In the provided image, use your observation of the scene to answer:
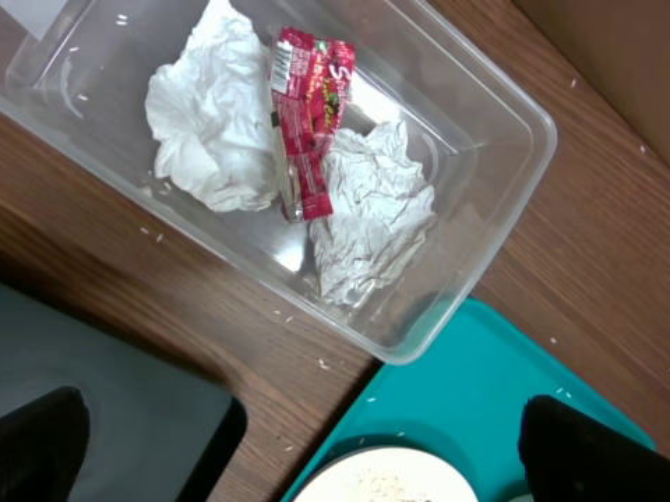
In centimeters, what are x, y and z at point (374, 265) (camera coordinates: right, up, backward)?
(3.0, -1.2, -35.9)

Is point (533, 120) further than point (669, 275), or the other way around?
point (669, 275)

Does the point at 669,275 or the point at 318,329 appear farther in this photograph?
the point at 669,275

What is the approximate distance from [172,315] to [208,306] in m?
0.03

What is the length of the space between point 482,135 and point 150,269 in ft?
0.91

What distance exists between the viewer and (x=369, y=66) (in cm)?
35.8

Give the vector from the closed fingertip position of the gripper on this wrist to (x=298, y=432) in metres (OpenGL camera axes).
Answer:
(-0.024, -0.119, -0.284)

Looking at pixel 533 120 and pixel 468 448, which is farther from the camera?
pixel 468 448

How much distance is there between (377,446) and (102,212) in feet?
0.95

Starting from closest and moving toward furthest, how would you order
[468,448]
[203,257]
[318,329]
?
[203,257]
[318,329]
[468,448]

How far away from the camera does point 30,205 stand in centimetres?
31.2

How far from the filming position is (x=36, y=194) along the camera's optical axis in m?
0.31

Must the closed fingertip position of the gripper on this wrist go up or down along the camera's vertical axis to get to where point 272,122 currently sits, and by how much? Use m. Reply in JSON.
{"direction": "up", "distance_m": 0.122}

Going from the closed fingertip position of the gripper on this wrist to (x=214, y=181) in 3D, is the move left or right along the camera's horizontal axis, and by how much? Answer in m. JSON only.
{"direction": "left", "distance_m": 0.079}

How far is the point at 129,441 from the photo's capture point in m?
0.34

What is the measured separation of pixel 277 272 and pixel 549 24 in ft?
1.02

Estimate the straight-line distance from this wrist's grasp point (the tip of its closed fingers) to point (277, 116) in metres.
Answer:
0.25

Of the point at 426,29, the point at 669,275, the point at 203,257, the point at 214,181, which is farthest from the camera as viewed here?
the point at 669,275

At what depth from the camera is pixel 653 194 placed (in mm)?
451

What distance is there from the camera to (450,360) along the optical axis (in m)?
0.41

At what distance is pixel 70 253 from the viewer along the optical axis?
32.1cm

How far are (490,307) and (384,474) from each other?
0.17 metres

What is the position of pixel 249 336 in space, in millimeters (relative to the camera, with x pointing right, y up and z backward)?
(-70, -69, -361)

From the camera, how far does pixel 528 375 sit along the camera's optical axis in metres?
0.43

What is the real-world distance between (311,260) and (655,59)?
0.30 m

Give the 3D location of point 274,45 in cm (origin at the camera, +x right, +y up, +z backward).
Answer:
(-4.2, 14.3, -31.2)

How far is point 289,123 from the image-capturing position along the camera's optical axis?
0.31 metres
